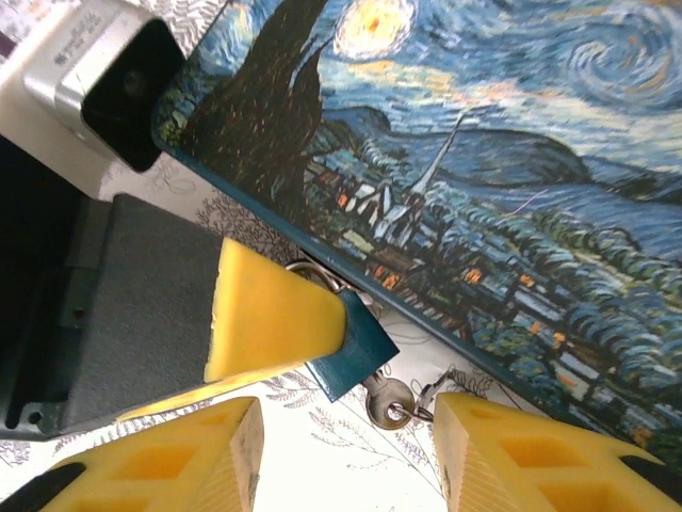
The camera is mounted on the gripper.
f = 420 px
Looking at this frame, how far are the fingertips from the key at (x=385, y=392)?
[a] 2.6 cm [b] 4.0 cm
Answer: a
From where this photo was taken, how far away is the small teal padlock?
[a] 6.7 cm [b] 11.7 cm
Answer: b
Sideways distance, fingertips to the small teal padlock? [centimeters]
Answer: right 0.6 cm
